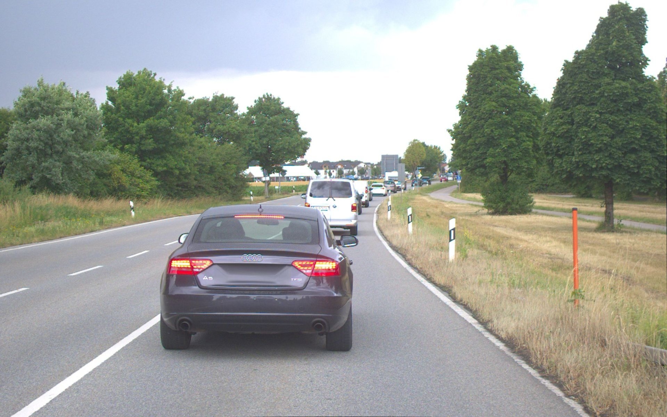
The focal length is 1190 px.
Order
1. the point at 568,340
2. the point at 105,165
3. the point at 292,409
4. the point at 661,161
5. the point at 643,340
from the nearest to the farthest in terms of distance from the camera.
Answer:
1. the point at 292,409
2. the point at 643,340
3. the point at 568,340
4. the point at 661,161
5. the point at 105,165

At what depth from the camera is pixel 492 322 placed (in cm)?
1407

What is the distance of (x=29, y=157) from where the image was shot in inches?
2616

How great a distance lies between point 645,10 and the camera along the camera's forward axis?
5391 centimetres

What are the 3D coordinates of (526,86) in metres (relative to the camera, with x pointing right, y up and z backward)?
(11.81, 7.07, -72.16)

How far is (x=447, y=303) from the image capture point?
16.9 meters

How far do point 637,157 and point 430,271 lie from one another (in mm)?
30878

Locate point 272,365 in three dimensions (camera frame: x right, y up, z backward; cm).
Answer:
(-52, -142, -1056)

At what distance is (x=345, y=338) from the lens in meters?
10.7

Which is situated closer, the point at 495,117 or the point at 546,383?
the point at 546,383

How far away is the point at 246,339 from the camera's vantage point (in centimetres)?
1023

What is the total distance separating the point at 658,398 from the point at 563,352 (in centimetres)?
224

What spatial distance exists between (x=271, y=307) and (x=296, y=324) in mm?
264

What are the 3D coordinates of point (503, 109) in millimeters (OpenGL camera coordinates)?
(10378, 5640, -71730)

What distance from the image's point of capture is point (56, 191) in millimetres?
57417

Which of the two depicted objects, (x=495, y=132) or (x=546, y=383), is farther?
(x=495, y=132)

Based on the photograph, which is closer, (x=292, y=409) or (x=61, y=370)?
(x=292, y=409)

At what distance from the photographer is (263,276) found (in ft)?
33.7

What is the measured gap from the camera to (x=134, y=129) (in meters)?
80.0

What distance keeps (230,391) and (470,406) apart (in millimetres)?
1874

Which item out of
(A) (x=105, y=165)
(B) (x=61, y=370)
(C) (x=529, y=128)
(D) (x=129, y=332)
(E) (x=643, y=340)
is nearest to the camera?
(E) (x=643, y=340)

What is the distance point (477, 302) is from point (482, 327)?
241 centimetres

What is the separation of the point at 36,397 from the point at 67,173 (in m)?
51.4
